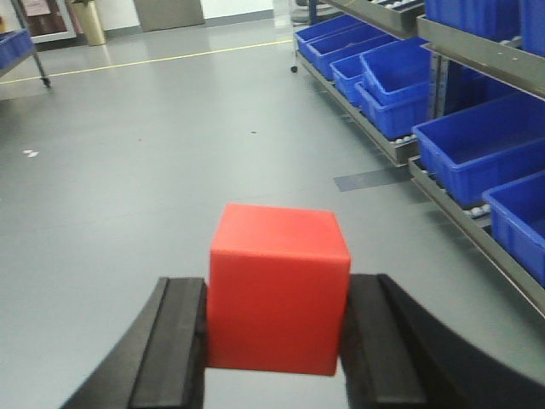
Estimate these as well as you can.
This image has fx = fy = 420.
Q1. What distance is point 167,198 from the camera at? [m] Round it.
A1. Point 167,198 sits about 2.03 meters away.

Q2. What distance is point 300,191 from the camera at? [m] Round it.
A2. Point 300,191 sits about 1.95 meters away.

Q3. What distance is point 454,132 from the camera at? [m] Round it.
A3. Point 454,132 sits about 1.57 meters away.

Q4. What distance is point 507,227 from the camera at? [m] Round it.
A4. Point 507,227 sits about 1.11 meters away.

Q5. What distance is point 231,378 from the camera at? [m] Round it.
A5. Point 231,378 sits about 1.21 meters away.

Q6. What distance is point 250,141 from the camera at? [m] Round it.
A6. Point 250,141 sits about 2.45 meters away.

